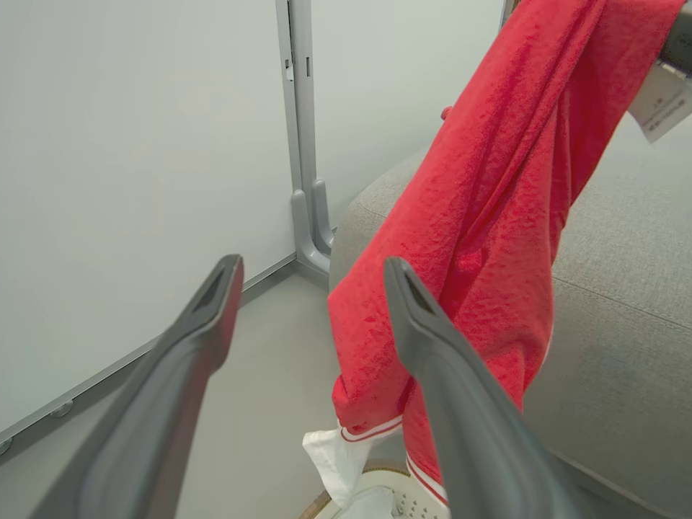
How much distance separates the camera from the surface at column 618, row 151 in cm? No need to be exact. 54
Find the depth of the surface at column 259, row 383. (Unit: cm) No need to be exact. 60
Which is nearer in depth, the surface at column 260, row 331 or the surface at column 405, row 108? surface at column 260, row 331
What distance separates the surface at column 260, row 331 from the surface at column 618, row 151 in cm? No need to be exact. 66
